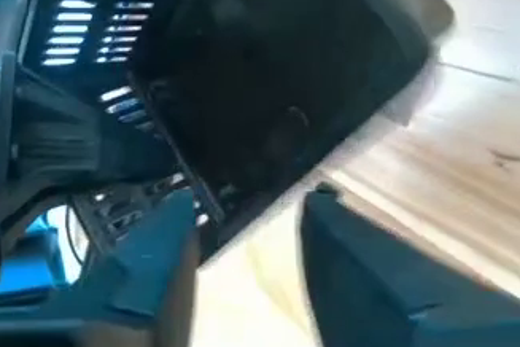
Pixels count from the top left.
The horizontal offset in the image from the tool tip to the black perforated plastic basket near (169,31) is 26 millimeters left.
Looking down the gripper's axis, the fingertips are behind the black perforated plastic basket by 138 millimeters.
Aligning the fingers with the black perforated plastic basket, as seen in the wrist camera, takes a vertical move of 11 millimeters up.
